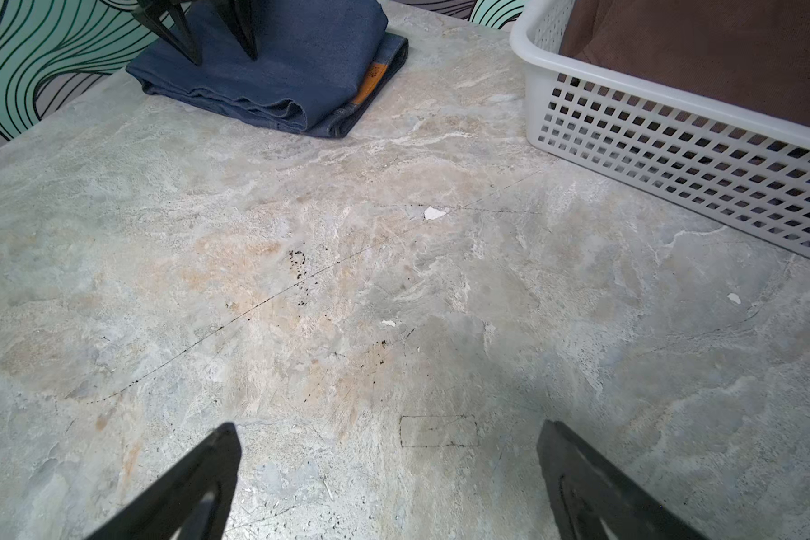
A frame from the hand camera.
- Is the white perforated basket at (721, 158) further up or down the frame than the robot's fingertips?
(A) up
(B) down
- A
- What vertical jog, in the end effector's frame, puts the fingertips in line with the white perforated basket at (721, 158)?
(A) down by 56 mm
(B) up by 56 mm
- B
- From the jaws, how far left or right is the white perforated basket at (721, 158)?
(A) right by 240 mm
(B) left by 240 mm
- A
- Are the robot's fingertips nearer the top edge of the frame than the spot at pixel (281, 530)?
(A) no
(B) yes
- B
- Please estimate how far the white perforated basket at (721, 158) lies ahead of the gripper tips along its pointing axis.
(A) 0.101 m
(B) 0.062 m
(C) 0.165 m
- C
